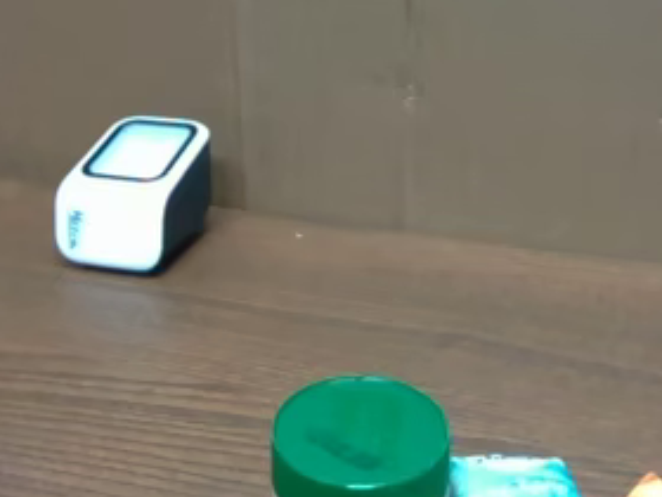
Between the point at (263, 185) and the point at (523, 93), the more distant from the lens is the point at (263, 185).
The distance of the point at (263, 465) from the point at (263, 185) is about 13.6 inches.
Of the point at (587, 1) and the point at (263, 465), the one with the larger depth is the point at (587, 1).
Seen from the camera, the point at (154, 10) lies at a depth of 25.8 inches.
